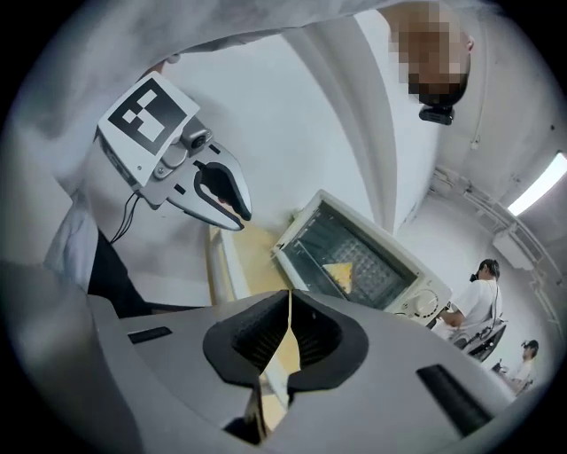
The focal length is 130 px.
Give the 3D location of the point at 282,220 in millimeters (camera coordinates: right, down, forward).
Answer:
(-22, -24, 651)

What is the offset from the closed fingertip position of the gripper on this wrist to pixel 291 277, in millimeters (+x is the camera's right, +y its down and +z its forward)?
(20, 102, 279)

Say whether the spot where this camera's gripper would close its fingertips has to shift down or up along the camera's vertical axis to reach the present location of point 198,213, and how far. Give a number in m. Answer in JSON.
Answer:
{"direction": "up", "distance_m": 0.066}

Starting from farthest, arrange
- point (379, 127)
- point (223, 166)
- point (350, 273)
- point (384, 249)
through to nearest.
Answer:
1. point (379, 127)
2. point (350, 273)
3. point (384, 249)
4. point (223, 166)

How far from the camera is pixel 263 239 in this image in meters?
0.518

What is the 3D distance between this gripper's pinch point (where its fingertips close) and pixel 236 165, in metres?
0.156

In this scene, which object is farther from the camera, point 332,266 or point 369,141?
point 369,141

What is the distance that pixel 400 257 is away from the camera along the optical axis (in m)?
0.221

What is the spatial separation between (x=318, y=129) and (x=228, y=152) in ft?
1.530

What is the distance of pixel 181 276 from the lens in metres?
0.504

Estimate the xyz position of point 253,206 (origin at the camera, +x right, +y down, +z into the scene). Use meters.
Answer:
(-0.133, -0.077, 0.530)

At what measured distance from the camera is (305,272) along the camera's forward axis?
0.401m

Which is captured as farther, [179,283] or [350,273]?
[179,283]

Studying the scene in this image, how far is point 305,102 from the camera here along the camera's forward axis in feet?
1.208

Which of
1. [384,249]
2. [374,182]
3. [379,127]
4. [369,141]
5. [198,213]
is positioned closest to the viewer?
[198,213]

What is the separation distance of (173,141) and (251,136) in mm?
343

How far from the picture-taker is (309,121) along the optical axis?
423 millimetres

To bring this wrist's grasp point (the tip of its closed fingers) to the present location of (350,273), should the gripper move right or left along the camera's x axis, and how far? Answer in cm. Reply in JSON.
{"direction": "right", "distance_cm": 18.1}

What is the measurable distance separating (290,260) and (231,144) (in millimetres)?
414

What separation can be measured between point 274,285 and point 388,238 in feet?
0.961

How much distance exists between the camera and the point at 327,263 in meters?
0.385

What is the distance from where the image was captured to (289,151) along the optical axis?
1.514 feet

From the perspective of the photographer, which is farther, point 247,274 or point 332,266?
point 332,266

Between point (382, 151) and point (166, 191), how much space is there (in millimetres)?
931

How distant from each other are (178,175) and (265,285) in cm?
28.6

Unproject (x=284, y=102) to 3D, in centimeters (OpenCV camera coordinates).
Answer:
(-0.6, -39.7, 34.2)

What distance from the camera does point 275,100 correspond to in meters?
0.327
